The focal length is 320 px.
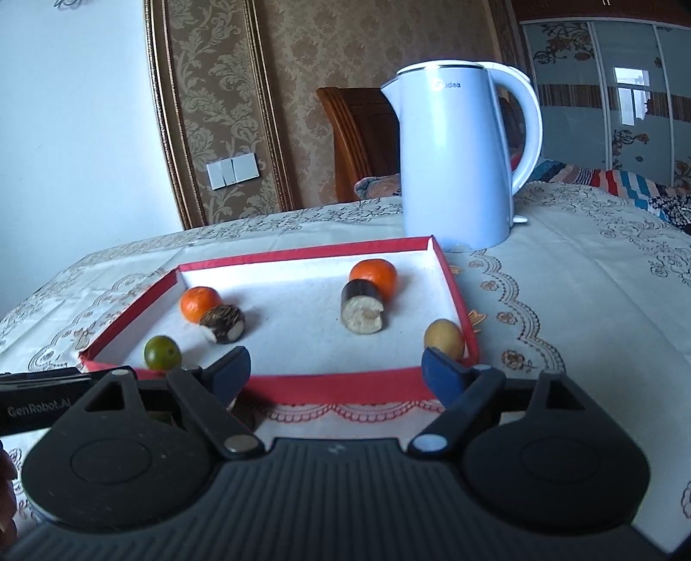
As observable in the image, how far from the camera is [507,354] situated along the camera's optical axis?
19.7cm

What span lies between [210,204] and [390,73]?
109.1 centimetres

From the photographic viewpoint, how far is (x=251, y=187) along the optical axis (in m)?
1.074

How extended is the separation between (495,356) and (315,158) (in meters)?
1.183

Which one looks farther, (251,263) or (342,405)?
(251,263)

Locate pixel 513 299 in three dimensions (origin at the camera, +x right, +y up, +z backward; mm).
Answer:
(160, -24, -256)

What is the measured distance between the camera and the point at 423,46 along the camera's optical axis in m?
1.457

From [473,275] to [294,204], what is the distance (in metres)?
1.000

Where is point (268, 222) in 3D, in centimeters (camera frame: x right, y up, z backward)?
(-13.3, 10.1, -63.4)

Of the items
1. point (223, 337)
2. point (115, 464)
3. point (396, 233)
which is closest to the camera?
point (115, 464)

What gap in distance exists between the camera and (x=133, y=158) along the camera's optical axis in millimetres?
848

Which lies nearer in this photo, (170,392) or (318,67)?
(170,392)

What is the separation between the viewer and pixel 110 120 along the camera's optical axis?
0.771 m

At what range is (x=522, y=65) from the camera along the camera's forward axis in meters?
2.226

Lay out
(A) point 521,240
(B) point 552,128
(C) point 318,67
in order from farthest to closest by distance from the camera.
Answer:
(B) point 552,128, (C) point 318,67, (A) point 521,240

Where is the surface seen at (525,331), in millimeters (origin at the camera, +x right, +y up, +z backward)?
(148, -45, -215)

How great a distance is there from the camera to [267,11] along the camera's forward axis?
3.071ft

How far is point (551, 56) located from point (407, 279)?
365.0cm

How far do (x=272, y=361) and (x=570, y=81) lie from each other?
12.136 feet

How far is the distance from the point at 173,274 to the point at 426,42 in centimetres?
188.3

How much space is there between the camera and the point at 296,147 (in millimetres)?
1184

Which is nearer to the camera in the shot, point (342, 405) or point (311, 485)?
point (311, 485)

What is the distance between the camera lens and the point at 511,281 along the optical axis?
0.280 meters
